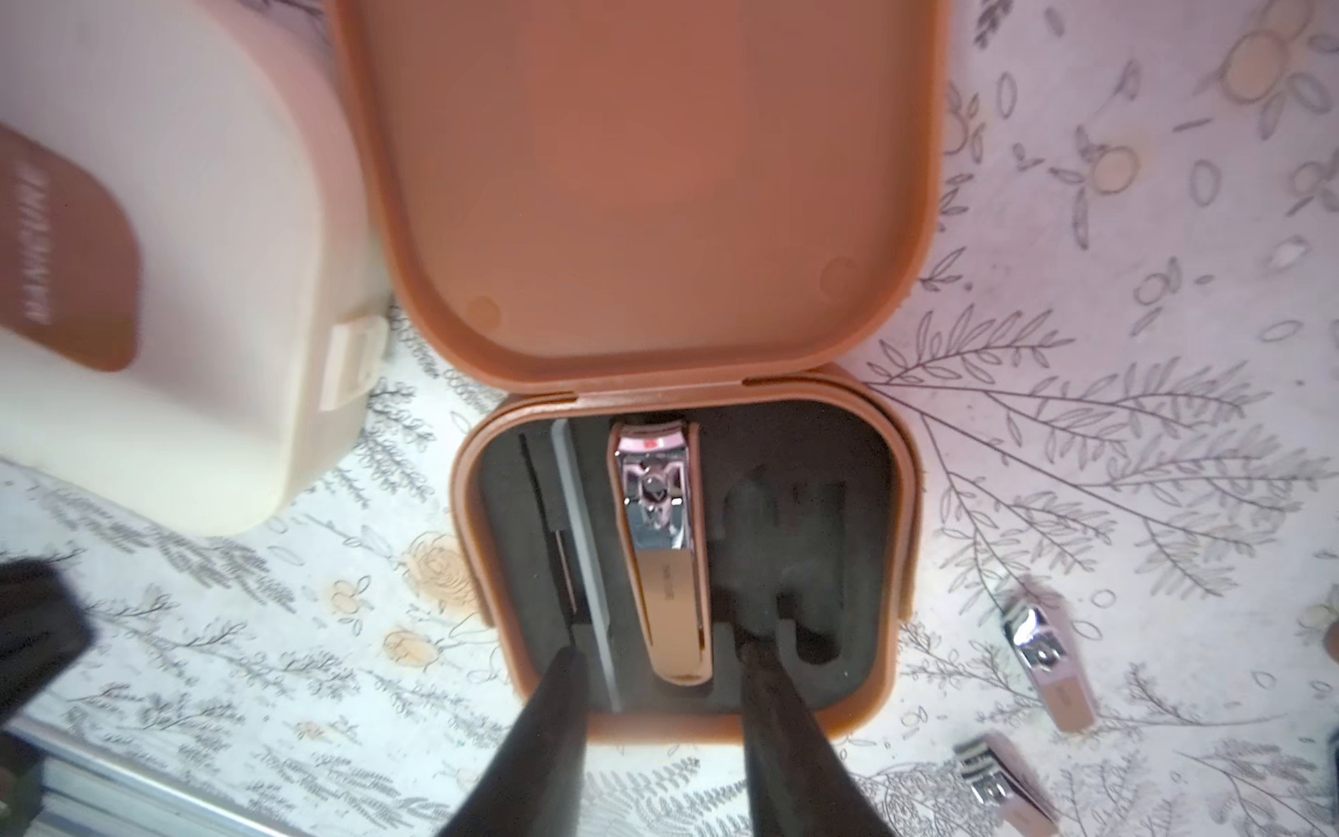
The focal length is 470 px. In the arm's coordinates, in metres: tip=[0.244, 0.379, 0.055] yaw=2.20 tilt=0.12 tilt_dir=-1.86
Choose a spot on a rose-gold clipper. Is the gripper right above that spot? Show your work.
Rose-gold clipper: at (662, 550)
Where the gripper would land: (671, 595)
Error right in the picture ~ -0.003 m
Error up in the picture ~ 0.013 m
Picture right, in the arm's axes = (cos(yaw), sin(yaw)) = (cos(2.20), sin(2.20)) = (-0.589, 0.808)
Picture up, in the arm's axes = (-sin(yaw), cos(yaw)) = (-0.808, -0.589)
Move = error right * picture right + error up * picture up = -0.003 * (-0.589, 0.808) + 0.013 * (-0.808, -0.589) = (-0.009, -0.010) m
New position = tip + move = (0.244, 0.379) + (-0.009, -0.010) = (0.235, 0.369) m
Distance to move = sqrt((-0.009)**2 + (-0.010)**2) = 0.013 m
Lined up (within 0.02 m)? 0.013 < 0.02, so yes
